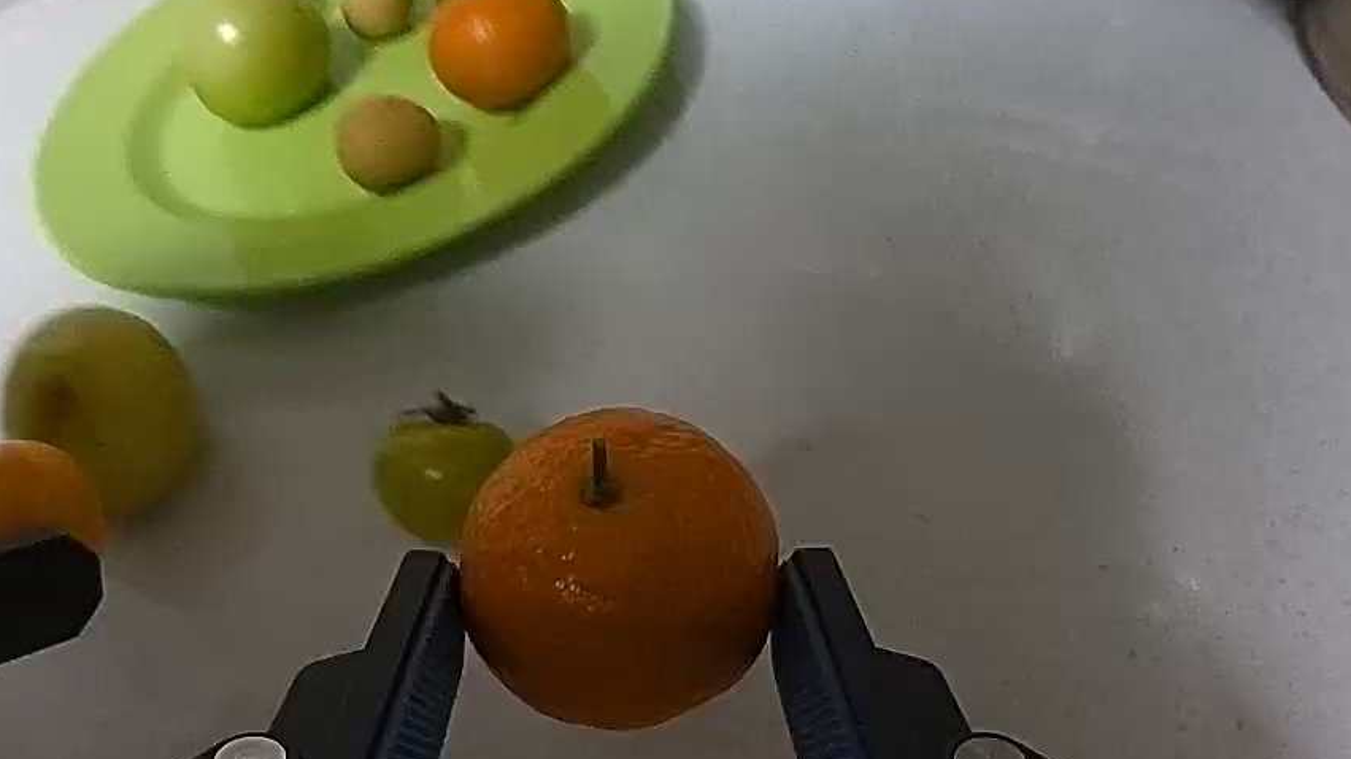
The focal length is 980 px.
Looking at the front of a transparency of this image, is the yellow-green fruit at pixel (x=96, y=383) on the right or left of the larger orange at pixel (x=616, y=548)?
Left
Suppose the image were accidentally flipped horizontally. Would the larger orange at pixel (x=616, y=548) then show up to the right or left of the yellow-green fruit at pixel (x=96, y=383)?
Left
